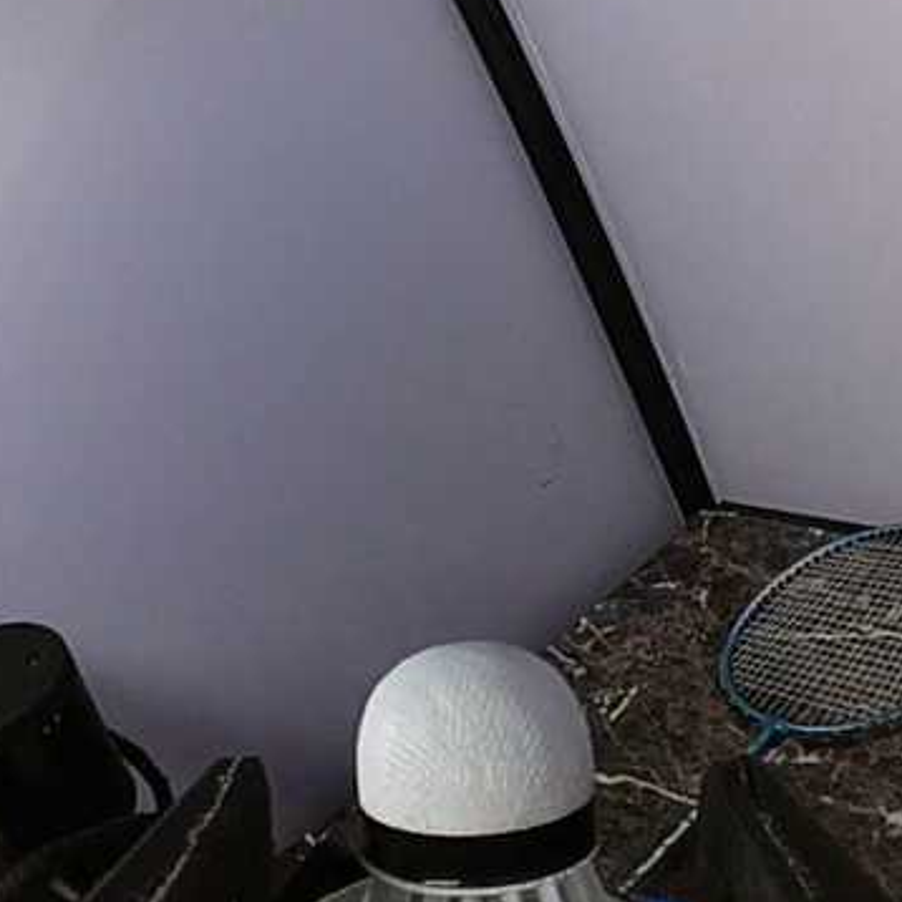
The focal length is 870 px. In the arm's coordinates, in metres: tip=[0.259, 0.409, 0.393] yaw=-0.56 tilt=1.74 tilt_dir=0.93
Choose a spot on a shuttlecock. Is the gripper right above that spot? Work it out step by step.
Shuttlecock: at (474, 767)
Spot straight below the gripper: (486, 803)
Offset right in the picture ≈ 0.006 m
Offset up in the picture ≈ -0.011 m (measured in the arm's xy plane; from this camera angle, the point appears above the landing spot)
Picture right, in the arm's axes = (cos(yaw), sin(yaw)) = (cos(-0.56), sin(-0.56)) = (0.847, -0.531)
Picture up, in the arm's axes = (-sin(yaw), cos(yaw)) = (0.531, 0.847)
Move = offset right × picture right + offset up × picture up = 0.006 × (0.847, -0.531) + (-0.011) × (0.531, 0.847) = (-0.001, -0.013) m
Goal = tip + move = (0.259, 0.409) + (-0.001, -0.013) = (0.258, 0.396) m
Distance to move = √((-0.001)² + (-0.013)²) = 0.013 m
Lined up (within 0.02 m)? 0.013 < 0.02, so yes
